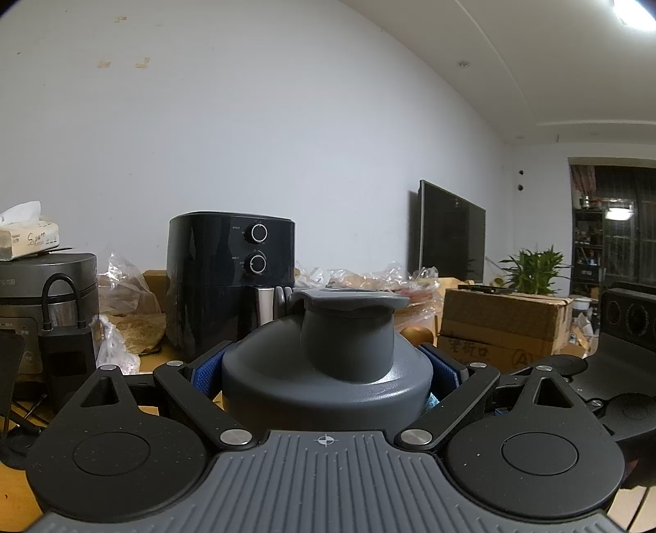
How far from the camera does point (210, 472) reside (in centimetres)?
4.8

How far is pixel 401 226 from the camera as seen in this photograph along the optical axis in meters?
1.588

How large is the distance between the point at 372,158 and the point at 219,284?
114.0 cm

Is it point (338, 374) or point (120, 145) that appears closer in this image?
point (338, 374)

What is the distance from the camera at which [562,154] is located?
7.709 feet

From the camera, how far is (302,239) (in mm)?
1194

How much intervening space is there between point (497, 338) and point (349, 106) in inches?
48.90

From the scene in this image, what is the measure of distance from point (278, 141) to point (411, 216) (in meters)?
0.890

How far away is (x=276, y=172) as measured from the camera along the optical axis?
1.087 meters

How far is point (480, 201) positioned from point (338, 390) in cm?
264.6

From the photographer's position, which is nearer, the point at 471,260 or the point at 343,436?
the point at 343,436

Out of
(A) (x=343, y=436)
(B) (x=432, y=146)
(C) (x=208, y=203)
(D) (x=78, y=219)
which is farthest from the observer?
(B) (x=432, y=146)

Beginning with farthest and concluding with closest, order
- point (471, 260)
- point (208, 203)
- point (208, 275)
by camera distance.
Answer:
point (471, 260) > point (208, 203) > point (208, 275)

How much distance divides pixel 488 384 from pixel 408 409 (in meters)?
0.028

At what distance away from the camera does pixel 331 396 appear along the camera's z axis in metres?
0.086

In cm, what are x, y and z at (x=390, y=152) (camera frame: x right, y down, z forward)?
(33.9, -65.2, 149.3)

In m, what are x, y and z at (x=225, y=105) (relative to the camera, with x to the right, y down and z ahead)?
(-0.353, -0.603, 0.918)

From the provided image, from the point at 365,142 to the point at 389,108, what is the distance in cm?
33.2

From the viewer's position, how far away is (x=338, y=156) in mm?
1271

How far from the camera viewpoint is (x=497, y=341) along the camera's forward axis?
46.8cm

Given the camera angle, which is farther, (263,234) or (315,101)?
(315,101)

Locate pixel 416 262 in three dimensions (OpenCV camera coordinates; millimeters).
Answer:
(498, -79, 1621)

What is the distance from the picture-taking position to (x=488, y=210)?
2426 mm
